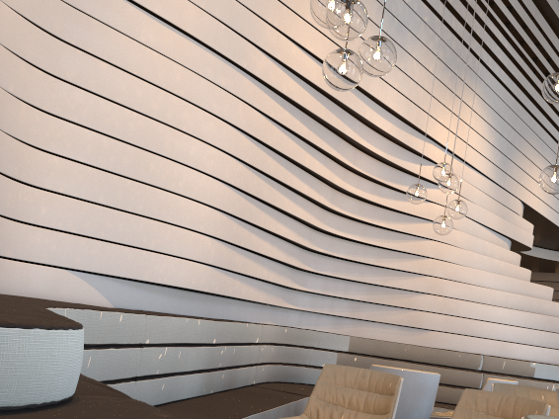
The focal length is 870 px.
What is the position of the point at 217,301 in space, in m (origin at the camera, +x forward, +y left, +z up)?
(6.38, 0.45, -0.68)

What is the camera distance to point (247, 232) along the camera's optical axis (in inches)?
247

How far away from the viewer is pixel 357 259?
27.3 feet

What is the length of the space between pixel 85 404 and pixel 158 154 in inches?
126

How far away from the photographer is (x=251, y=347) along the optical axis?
710 centimetres

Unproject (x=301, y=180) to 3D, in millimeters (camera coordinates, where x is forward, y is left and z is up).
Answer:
(6908, -176, 221)

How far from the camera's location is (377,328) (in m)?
8.61

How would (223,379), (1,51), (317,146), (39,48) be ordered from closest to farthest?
(1,51)
(39,48)
(223,379)
(317,146)

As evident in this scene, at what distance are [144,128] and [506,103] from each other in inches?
246

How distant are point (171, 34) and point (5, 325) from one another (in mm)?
3622

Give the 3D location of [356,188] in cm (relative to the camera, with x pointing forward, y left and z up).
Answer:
(781, -68, 18)

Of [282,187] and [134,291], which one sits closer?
[134,291]

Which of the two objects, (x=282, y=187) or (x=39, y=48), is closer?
(x=39, y=48)

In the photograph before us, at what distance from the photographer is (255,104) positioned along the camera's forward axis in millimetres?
5939

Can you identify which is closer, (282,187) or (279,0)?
(279,0)

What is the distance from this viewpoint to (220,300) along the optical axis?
21.1ft

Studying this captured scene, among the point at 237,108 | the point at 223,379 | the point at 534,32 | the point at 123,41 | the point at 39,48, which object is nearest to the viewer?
the point at 39,48

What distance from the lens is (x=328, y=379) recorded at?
5.13m

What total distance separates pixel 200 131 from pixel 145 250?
79 cm

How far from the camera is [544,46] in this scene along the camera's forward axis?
11.4 meters

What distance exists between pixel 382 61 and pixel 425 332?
5.41 meters

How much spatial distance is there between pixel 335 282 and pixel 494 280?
2.05 m

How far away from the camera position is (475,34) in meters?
9.19
